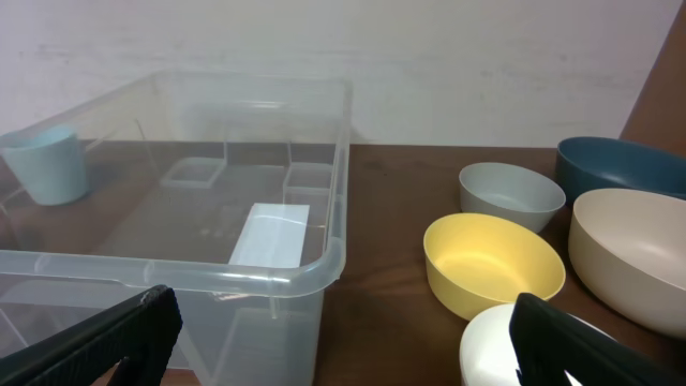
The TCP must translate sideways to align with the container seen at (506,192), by 22.6 centimeters to the right.
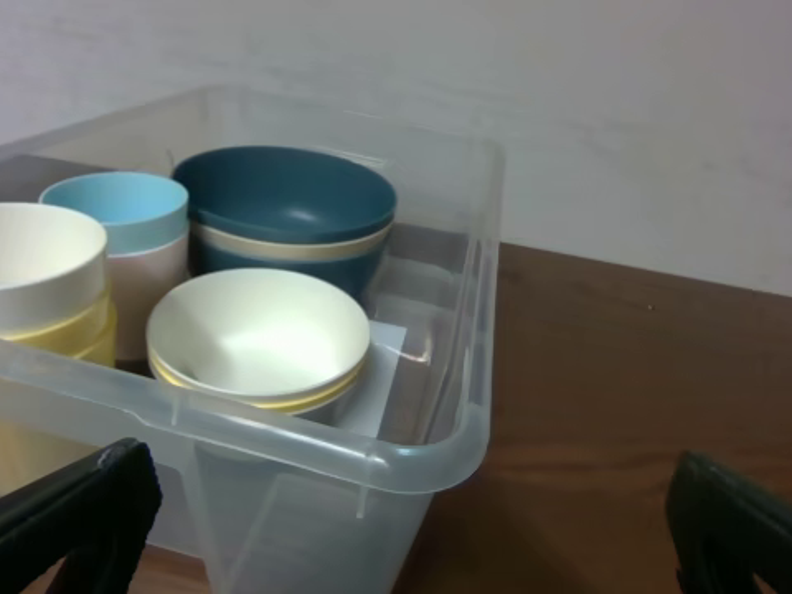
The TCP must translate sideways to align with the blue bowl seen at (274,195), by 11.6 centimeters to the left.
